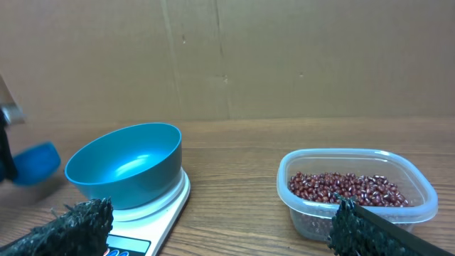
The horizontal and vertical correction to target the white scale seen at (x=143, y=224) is 4 inches left and 7 inches down.
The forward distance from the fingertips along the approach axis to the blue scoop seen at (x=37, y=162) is 10 inches.
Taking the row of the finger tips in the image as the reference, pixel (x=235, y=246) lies below it.
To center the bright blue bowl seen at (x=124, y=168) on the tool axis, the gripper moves 7 inches left and 6 inches down.
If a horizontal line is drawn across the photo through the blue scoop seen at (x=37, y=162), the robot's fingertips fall below it.
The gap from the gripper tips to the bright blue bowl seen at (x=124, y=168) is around 14 inches.
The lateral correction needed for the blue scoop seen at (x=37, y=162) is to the left.
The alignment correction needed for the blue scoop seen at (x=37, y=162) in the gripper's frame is 13 inches left and 6 inches down.
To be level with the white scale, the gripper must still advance 6 inches.
